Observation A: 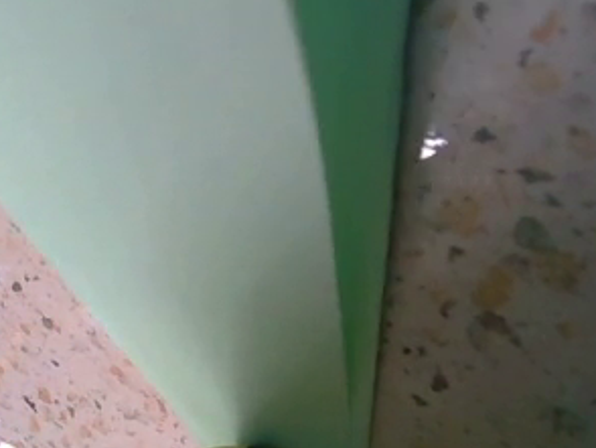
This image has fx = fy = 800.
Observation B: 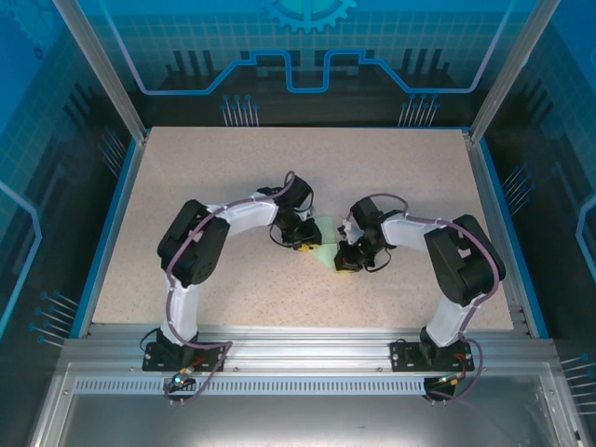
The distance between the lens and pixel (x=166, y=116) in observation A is 7.5 centimetres.
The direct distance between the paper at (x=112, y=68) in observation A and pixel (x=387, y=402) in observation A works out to 4.2 centimetres.
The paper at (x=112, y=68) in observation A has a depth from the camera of 7.6 centimetres.
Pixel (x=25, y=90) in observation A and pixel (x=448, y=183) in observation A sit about 4.8 centimetres from each other.
